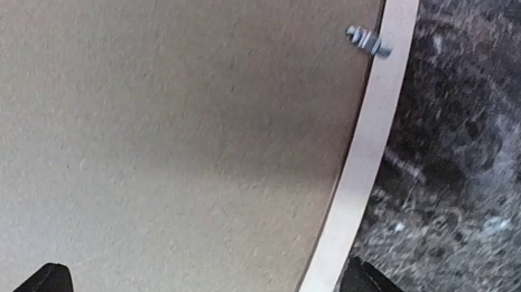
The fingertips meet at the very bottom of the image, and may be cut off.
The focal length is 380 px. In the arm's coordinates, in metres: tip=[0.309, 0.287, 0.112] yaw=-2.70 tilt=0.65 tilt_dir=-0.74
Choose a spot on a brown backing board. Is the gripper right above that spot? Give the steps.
Brown backing board: at (129, 107)
Spot straight below the gripper: (256, 227)
Gap right in the image ≈ -0.059 m
Gap up in the image ≈ 0.058 m
Image right, in the arm's axes = (cos(yaw), sin(yaw)) = (cos(-2.70), sin(-2.70)) = (-0.904, -0.427)
Image up, in the arm's axes = (-sin(yaw), cos(yaw)) = (0.427, -0.904)
Move = gap right · image right + gap up · image up = -0.059 · (-0.904, -0.427) + 0.058 · (0.427, -0.904) = (0.078, -0.027) m
Target = tip + move = (0.309, 0.287) + (0.078, -0.027) = (0.387, 0.260) m
Distance to move = √(0.078² + (-0.027)²) = 0.083 m
Lined up (within 0.02 m)? 0.083 ≥ 0.02, so no
